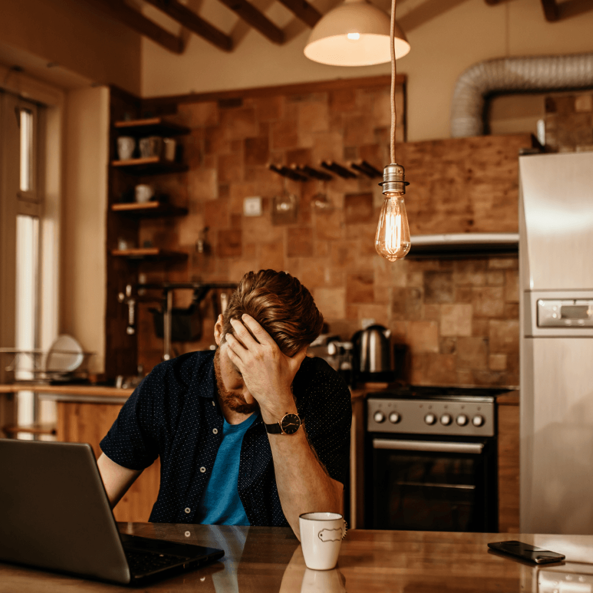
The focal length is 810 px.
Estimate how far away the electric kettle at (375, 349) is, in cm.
379.3
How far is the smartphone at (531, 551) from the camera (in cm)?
131.3
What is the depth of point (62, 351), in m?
4.191
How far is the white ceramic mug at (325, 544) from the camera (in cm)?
123.0
